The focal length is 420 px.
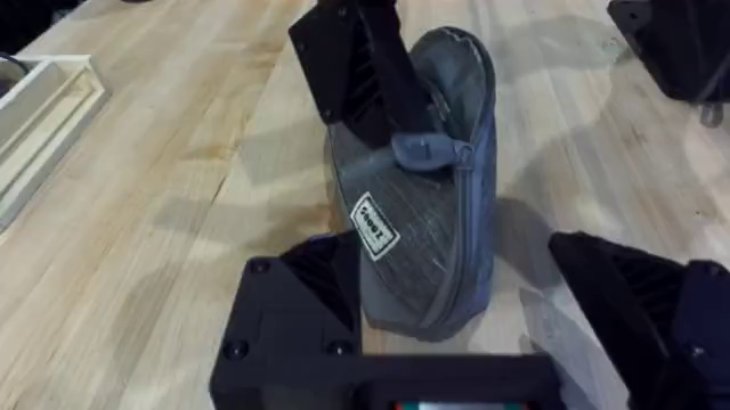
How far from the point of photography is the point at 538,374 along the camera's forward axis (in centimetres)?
10.5

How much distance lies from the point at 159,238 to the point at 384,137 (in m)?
0.187

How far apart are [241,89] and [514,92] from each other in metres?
0.268

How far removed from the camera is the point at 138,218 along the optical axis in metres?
0.304

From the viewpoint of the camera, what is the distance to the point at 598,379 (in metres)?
0.215

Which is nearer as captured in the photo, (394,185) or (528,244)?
(394,185)

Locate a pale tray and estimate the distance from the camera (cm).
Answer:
(34, 114), 36.1 cm

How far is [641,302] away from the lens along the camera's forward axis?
0.152m

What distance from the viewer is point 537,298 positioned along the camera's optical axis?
0.814 ft

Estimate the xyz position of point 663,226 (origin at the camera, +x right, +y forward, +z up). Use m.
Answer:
(0.205, 0.282, -0.011)

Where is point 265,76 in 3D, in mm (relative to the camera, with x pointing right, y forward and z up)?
(-100, 430, 137)

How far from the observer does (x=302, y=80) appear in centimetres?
42.4

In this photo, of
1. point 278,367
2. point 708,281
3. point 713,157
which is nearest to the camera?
point 278,367

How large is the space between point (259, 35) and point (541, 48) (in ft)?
1.054

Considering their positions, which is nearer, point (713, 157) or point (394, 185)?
point (394, 185)

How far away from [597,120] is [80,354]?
16.45 inches

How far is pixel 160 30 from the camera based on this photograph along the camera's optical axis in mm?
514

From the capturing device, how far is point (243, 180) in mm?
326
